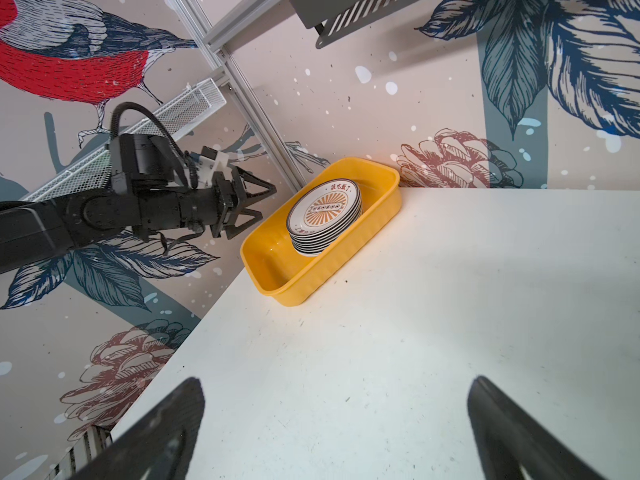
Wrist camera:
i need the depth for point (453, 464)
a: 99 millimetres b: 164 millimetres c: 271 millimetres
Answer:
c
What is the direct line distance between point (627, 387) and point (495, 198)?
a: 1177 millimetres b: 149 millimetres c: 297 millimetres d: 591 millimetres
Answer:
c
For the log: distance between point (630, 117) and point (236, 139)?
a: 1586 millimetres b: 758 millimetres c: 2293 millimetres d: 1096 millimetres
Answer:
b
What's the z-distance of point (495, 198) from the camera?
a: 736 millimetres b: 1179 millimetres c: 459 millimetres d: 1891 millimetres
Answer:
c
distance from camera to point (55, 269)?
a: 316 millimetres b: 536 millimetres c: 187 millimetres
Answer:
b
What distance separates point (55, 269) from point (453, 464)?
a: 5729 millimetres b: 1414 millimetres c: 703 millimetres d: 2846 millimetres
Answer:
c
